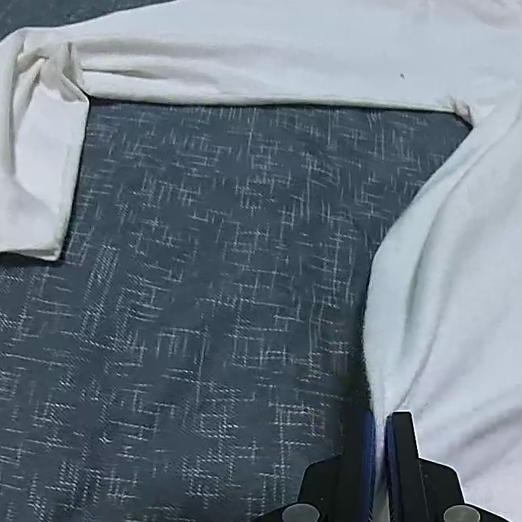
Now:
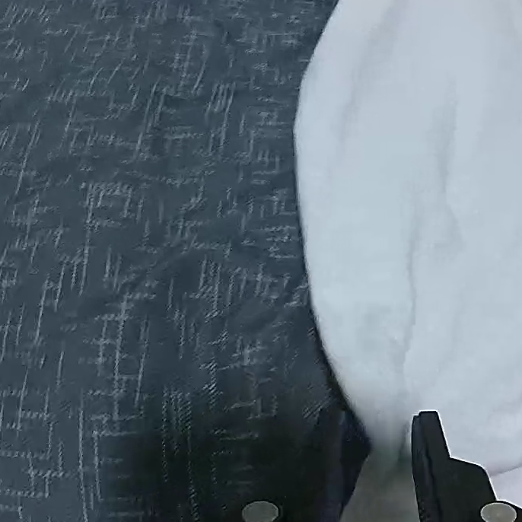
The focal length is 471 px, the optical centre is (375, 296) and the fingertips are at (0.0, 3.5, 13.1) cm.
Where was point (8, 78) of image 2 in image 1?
[160, 267]
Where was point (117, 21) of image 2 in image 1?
[264, 214]
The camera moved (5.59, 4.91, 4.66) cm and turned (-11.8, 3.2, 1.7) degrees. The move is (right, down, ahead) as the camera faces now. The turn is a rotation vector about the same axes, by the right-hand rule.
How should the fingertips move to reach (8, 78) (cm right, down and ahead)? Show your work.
Same point in image 1: (160, 267)
Lens distortion: too large to triangulate
Estimated depth ≈ 15.1 cm
Right of the camera ≈ -17.1 cm
Down from the camera ≈ -10.2 cm
Offset = (right, down, depth) − fingertips = (-17.1, -10.2, 15.1) − (0.0, 3.5, 13.1) = (-17.1, -13.7, 2.0) cm
Would the fingertips close on that exact spot? no
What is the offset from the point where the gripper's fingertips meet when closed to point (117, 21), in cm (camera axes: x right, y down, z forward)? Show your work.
Same point in image 1: (264, 214)
Lens distortion: too large to triangulate
Estimated depth ≈ 18.3 cm
Right of the camera ≈ -13.2 cm
Down from the camera ≈ -14.0 cm
Offset = (right, down, depth) − fingertips = (-13.2, -14.0, 18.3) − (0.0, 3.5, 13.1) = (-13.2, -17.5, 5.2) cm
Would the fingertips close on that exact spot? no
